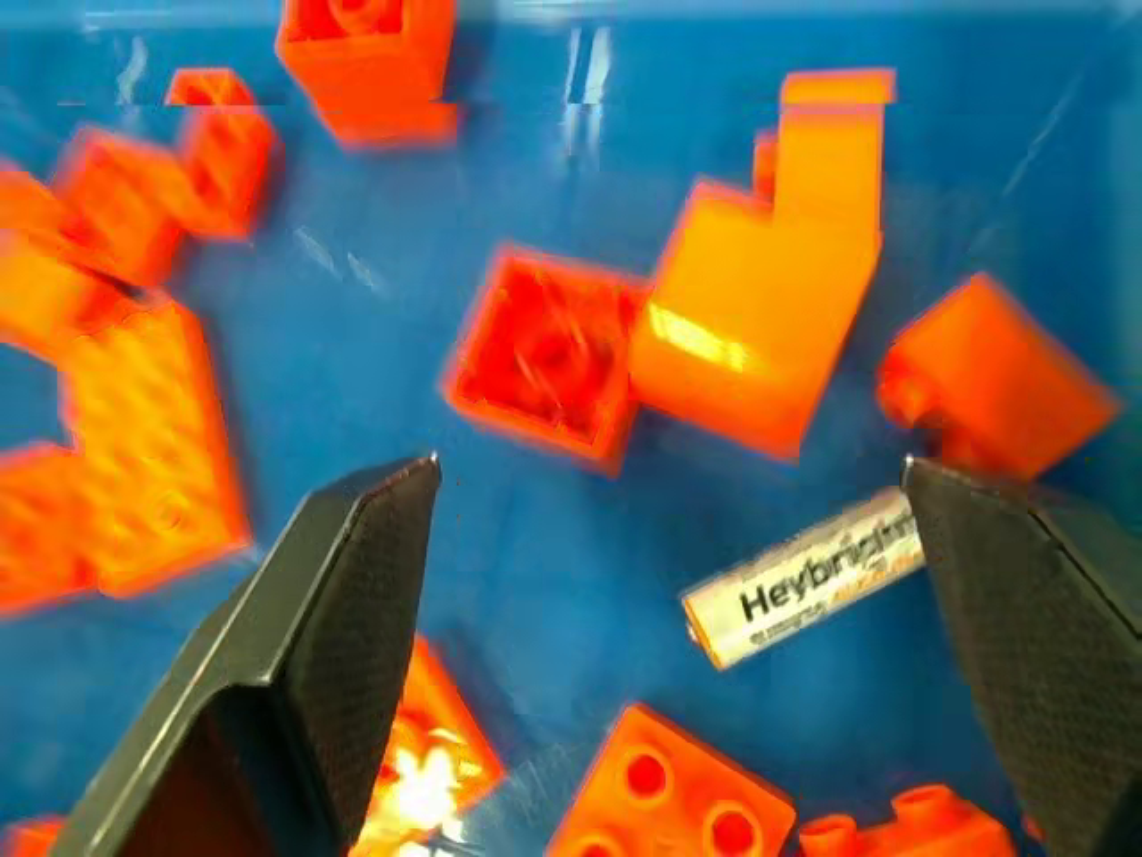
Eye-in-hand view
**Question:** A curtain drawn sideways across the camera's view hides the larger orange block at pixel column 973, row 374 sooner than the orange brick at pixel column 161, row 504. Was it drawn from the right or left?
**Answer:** Right

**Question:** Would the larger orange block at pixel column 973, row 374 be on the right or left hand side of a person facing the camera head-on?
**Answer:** Left

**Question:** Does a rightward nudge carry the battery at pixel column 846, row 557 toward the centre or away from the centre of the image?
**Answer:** Away from the centre

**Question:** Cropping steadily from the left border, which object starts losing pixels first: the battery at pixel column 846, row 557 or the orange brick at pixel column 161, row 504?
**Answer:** The orange brick

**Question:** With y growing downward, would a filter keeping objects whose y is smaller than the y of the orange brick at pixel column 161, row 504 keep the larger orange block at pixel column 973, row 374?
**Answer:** Yes

